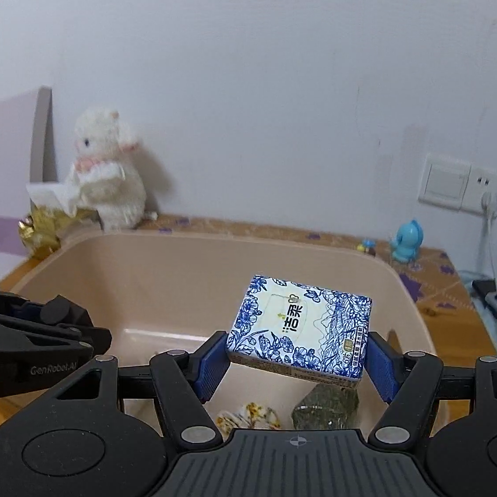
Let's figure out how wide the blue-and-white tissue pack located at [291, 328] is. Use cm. 5.6
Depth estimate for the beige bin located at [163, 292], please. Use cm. 31.4
